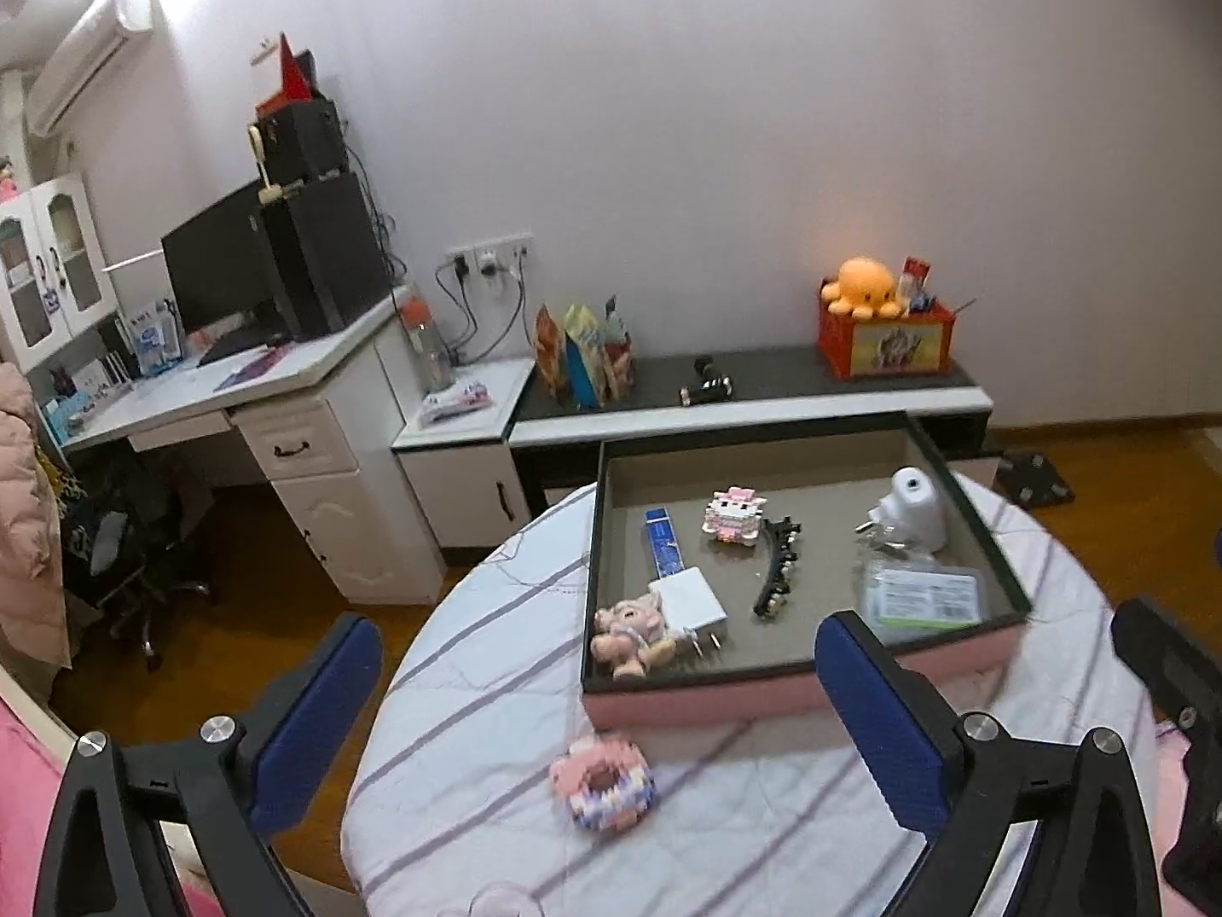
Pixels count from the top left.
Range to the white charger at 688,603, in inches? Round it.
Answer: Approx. 13 inches
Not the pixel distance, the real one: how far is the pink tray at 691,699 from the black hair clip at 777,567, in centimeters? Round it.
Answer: Approx. 13 centimeters
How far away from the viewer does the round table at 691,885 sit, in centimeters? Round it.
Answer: Approx. 21 centimeters
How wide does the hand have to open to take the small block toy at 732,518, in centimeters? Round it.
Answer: Approx. 5 centimeters
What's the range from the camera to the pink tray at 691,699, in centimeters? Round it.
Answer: Approx. 27 centimeters
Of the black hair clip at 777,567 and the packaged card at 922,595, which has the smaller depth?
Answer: The packaged card
